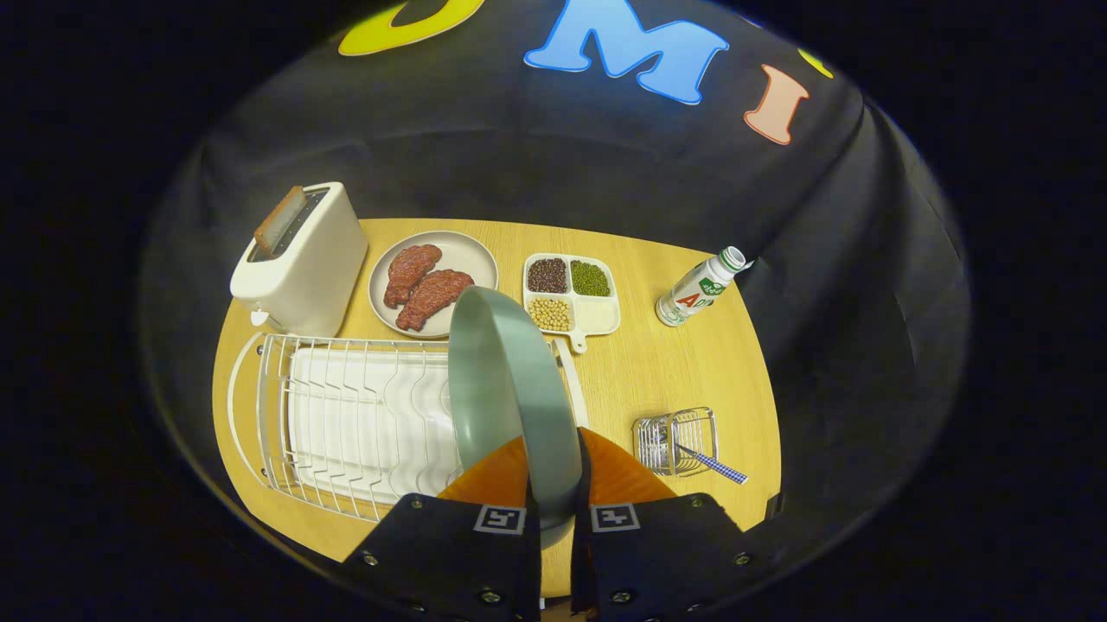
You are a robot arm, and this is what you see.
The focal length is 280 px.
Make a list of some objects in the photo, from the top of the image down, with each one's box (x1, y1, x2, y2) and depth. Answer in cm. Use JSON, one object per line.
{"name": "white round plate", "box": [368, 231, 498, 339], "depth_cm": 44.0}
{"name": "white divided tray", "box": [522, 253, 621, 353], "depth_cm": 43.9}
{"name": "white divided tray", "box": [285, 348, 461, 505], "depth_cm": 27.6}
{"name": "metal wire basket", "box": [632, 407, 719, 477], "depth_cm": 32.2}

